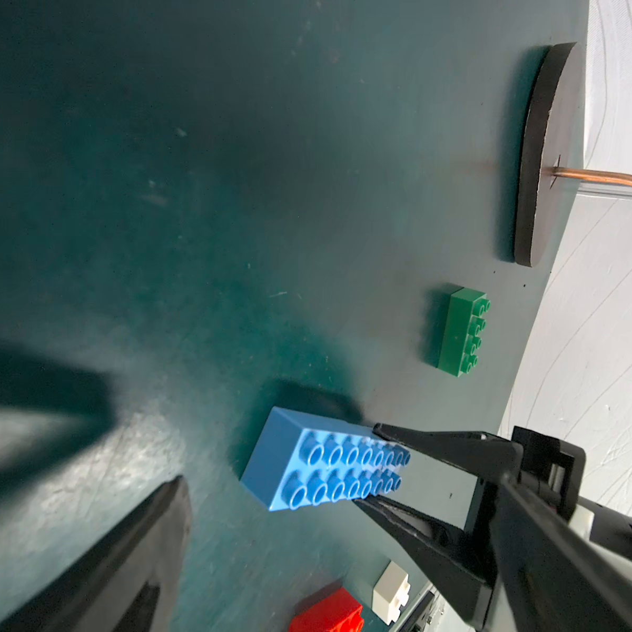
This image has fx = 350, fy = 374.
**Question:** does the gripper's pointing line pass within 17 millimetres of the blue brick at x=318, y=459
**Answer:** No.

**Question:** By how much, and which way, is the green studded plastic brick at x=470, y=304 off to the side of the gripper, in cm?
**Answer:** 9.5 centimetres right.

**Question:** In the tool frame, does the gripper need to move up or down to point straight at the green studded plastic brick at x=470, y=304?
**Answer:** Down.

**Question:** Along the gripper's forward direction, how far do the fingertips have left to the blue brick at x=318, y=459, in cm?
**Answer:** Approx. 3.9 centimetres.

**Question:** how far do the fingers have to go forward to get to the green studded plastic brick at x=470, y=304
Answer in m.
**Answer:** Approx. 0.177 metres.

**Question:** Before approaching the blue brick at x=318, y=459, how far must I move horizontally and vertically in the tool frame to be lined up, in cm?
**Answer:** 1.0 centimetres left, 2.7 centimetres down.

